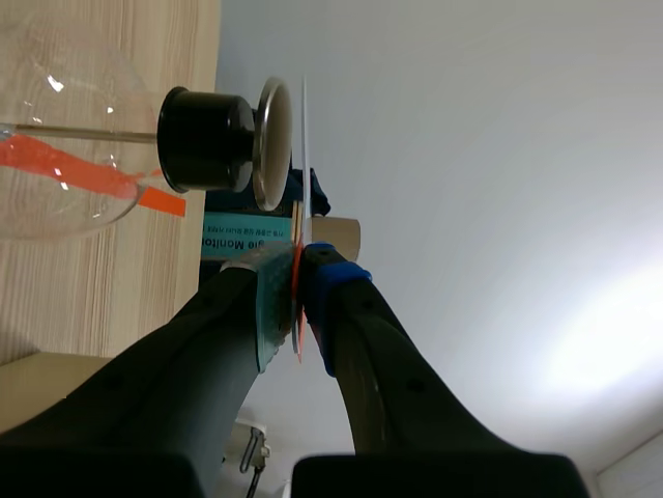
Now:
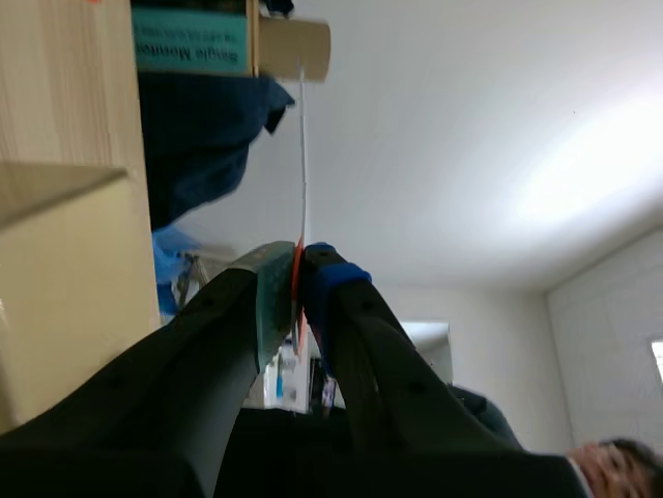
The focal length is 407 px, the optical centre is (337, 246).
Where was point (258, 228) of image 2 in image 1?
[279, 390]
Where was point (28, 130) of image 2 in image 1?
[119, 319]
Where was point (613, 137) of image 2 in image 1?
[631, 306]
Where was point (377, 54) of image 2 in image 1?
[398, 233]
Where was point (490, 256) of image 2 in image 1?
[525, 428]
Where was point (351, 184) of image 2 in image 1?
hidden
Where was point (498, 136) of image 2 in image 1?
[517, 304]
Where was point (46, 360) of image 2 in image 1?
out of view
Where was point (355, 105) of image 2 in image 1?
[379, 275]
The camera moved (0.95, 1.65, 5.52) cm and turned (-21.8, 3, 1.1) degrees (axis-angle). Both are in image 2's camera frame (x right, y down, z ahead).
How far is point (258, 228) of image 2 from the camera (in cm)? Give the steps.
Match in image 1: (279, 390)
Lens distortion: small
With the camera's turn undone = (279, 390) rotated by (21.8, -3, -1.1) degrees = (262, 231)
Disparity in x = 262 − 258 = 4 px, too small to triangulate
Depth by eye ≈ 191.3 cm
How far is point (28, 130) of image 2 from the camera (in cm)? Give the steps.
Match in image 1: (119, 319)
Lens distortion: small
With the camera's turn undone = (119, 319) rotated by (21.8, -3, -1.1) degrees = (90, 167)
Disparity in x = 90 − 28 = 62 px
Pixels from centre = 90 − 337 = -247 px
Depth = (focal length × move right − pixels from centre × move ahead) ÷ disparity = (407 × 0.95 − (-247) × 5.52) ÷ 62 = (386.65 − (-1363.44)) ÷ 62 = 1750.09 ÷ 62 = 28.2 cm
